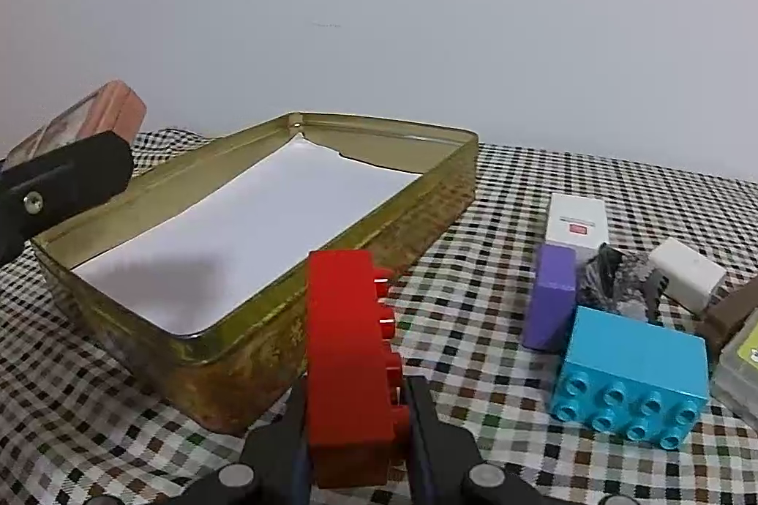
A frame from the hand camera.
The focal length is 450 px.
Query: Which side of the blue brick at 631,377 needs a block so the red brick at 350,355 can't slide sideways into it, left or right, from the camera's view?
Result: left
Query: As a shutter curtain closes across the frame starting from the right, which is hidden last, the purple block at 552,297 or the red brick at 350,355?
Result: the red brick
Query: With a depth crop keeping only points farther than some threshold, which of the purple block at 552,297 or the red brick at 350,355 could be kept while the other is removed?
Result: the purple block
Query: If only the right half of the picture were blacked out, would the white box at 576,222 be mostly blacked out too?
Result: yes
